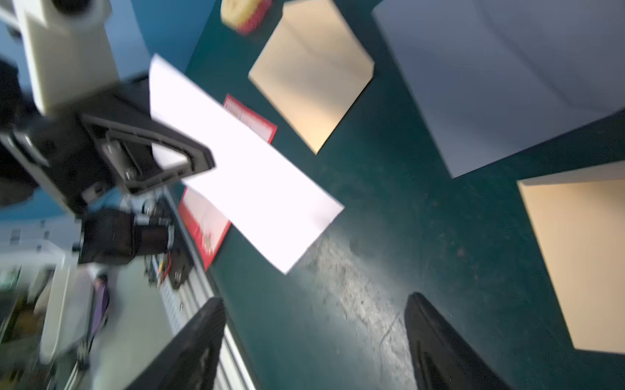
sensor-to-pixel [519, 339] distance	0.203 meters
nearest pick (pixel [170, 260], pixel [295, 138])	pixel [295, 138]
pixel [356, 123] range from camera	0.305 meters
